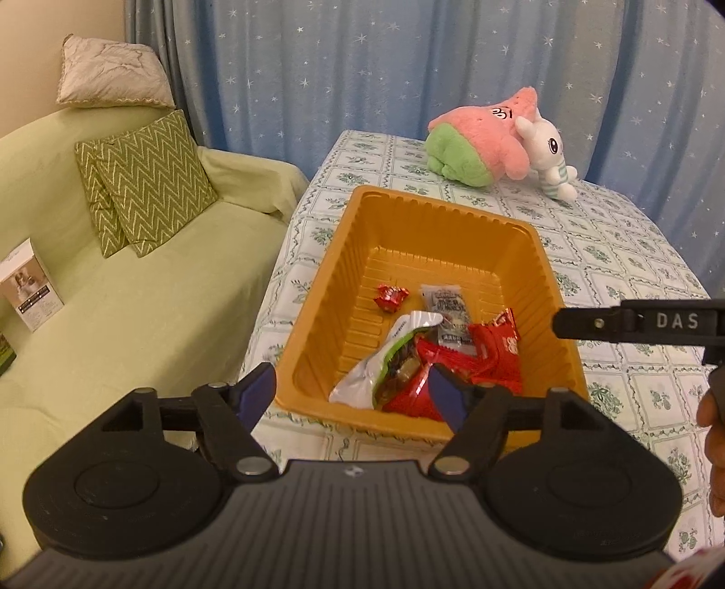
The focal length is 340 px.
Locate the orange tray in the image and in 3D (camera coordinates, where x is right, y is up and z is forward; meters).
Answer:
(453, 218), at (0.113, 0.077, 0.364)

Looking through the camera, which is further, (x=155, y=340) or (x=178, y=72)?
(x=178, y=72)

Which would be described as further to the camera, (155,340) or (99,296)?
(99,296)

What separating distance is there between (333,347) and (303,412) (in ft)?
0.303

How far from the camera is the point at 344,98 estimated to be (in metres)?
0.893

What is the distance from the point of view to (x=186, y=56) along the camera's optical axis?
89.4 centimetres

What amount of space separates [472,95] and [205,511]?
962 mm

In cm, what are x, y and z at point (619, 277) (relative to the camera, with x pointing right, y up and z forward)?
(41.5, 1.5, 40.6)

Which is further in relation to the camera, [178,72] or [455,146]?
[178,72]

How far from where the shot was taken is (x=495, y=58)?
66.8cm

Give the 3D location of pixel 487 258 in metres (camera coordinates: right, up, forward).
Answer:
(0.158, 0.033, 0.376)

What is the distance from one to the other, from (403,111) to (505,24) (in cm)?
39.9

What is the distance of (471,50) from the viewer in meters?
0.686

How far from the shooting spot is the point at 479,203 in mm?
509

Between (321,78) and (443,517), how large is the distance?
1.069 m

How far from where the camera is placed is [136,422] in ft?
0.259

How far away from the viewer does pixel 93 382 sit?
55.8cm

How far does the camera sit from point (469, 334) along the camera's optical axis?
0.272m
